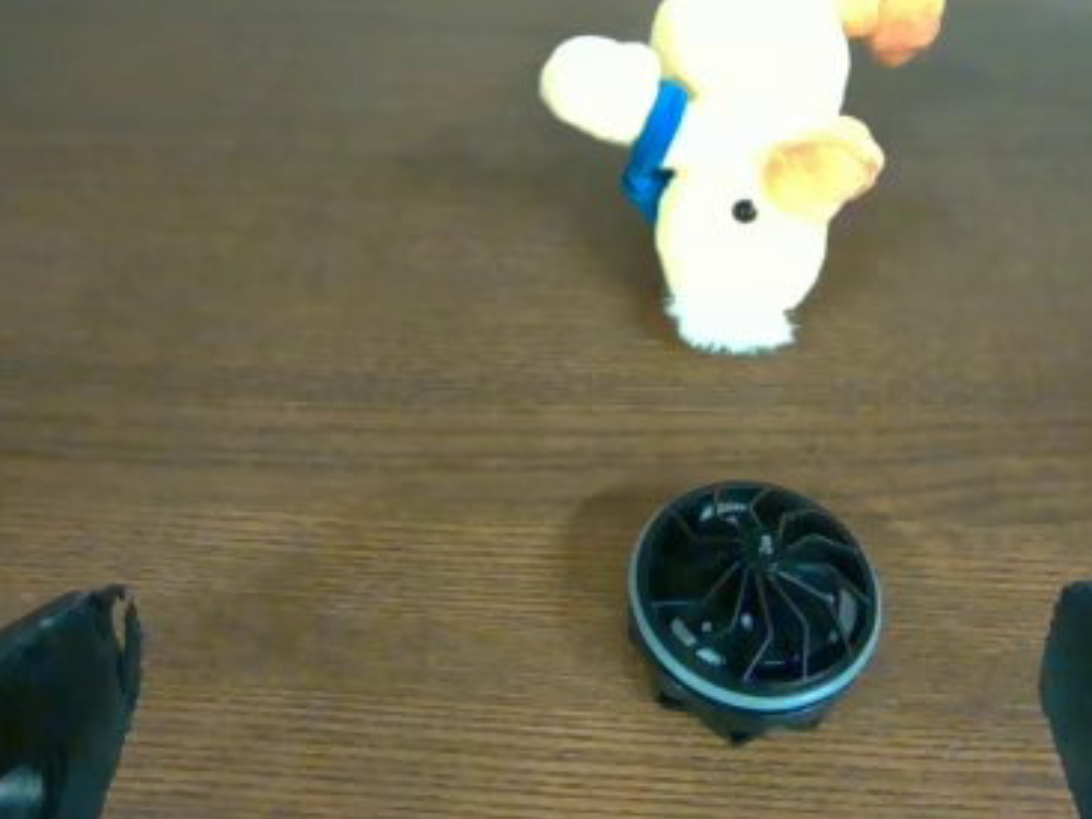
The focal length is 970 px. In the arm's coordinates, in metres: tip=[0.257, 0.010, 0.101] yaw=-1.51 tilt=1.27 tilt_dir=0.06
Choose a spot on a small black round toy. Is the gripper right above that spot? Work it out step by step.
Small black round toy: at (748, 600)
Spot straight below the gripper: below the picture
Error right in the picture ≈ 0.032 m
Error up in the picture ≈ 0.054 m
Picture right, in the arm's axes = (cos(yaw), sin(yaw)) = (cos(-1.51), sin(-1.51)) = (0.061, -0.998)
Picture up, in the arm's axes = (-sin(yaw), cos(yaw)) = (0.998, 0.061)
Move = error right × picture right + error up × picture up = 0.032 × (0.061, -0.998) + 0.054 × (0.998, 0.061) = (0.056, -0.029) m
Target = tip + move = (0.257, 0.010) + (0.056, -0.029) = (0.313, -0.019) m
Length of the move = √(0.056² + (-0.029)²) = 0.063 m
Lined up (within 0.02 m)? 0.063 ≥ 0.02, so no
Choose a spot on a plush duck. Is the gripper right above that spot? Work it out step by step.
Plush duck: at (742, 135)
Spot straight below the gripper: below the picture
Error right in the picture ≈ 0.042 m
Error up in the picture ≈ 0.181 m
Picture right, in the arm's axes = (cos(yaw), sin(yaw)) = (cos(-1.51), sin(-1.51)) = (0.061, -0.998)
Picture up, in the arm's axes = (-sin(yaw), cos(yaw)) = (0.998, 0.061)
Move = error right × picture right + error up × picture up = 0.042 × (0.061, -0.998) + 0.181 × (0.998, 0.061) = (0.183, -0.031) m
Target = tip + move = (0.257, 0.010) + (0.183, -0.031) = (0.440, -0.021) m
Length of the move = √(0.183² + (-0.031)²) = 0.186 m
Lined up (within 0.02 m)? 0.186 ≥ 0.02, so no
